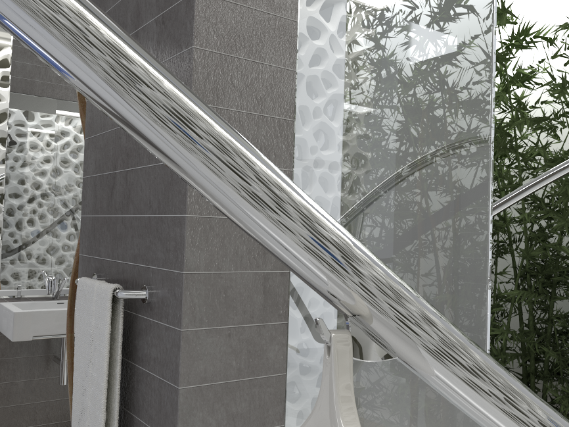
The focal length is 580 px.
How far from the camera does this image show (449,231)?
1.93m

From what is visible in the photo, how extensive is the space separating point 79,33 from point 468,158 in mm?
1755

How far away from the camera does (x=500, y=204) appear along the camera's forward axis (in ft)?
9.73

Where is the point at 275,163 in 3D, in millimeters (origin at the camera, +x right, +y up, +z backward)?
(-23, 130, -1512)

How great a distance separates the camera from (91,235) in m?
1.90

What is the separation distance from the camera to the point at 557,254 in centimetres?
431

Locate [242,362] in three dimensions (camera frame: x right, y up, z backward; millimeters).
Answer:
(-106, -369, -1448)

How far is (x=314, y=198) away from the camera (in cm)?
159

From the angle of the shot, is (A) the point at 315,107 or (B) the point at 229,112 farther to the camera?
(A) the point at 315,107

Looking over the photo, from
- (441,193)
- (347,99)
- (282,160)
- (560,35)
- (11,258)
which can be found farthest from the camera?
(560,35)

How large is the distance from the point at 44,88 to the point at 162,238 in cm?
246

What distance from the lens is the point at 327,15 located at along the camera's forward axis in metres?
1.62

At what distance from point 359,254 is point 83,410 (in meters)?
1.39

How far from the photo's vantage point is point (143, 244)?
5.09 feet

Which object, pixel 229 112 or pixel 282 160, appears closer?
pixel 229 112

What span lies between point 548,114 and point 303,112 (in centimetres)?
412

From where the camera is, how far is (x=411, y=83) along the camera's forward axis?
1826 mm

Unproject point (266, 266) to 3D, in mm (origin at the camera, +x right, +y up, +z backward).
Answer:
(-47, -136, -1493)

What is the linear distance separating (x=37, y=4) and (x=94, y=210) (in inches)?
61.1

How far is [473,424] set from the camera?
2.00 meters

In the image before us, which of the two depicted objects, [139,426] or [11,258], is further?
[11,258]

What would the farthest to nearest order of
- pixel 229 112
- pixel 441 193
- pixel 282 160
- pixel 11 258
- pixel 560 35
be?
pixel 560 35
pixel 11 258
pixel 441 193
pixel 282 160
pixel 229 112

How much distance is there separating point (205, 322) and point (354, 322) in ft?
3.01
